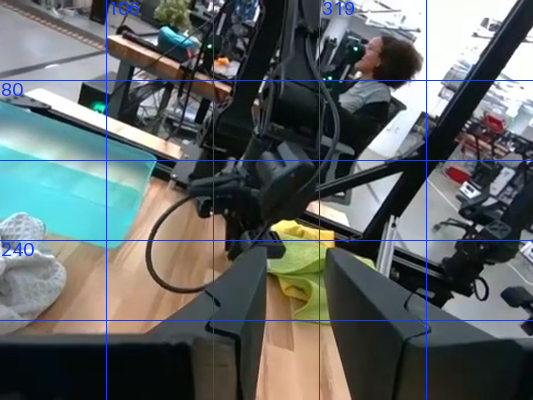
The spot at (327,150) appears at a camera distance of 0.447 meters.
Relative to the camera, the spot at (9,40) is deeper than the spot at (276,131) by 3.202 meters.
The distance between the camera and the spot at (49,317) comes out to 0.360 meters.
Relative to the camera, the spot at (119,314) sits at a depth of 0.398 meters.
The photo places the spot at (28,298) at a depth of 0.336 meters.
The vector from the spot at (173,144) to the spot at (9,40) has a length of 3.947 meters.
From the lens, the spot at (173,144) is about 0.852 meters away.
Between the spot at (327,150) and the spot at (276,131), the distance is 0.071 meters.
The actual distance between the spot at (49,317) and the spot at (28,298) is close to 0.035 meters.
